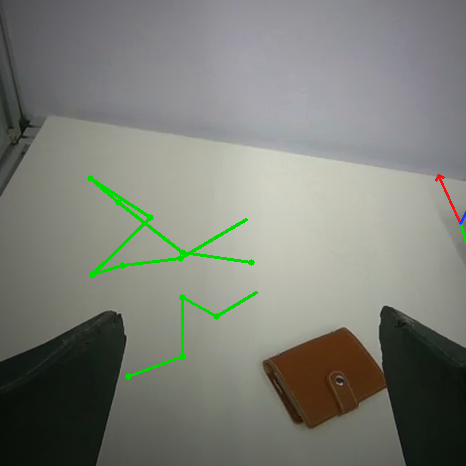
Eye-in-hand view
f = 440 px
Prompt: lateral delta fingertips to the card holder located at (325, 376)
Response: right by 0.076m

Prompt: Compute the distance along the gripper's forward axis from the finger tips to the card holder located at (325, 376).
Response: about 0.112m

